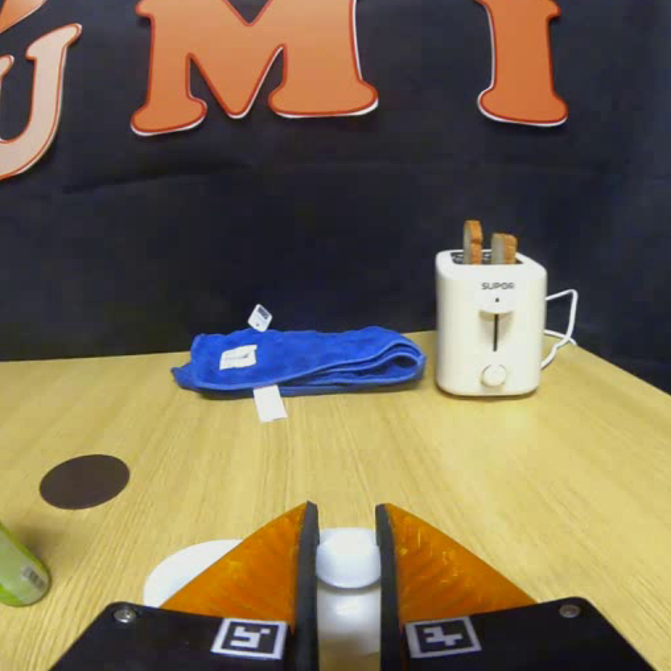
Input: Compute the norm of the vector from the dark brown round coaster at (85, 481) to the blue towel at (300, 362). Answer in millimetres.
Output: Approx. 334 millimetres.
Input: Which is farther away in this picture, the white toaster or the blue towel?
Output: The blue towel.
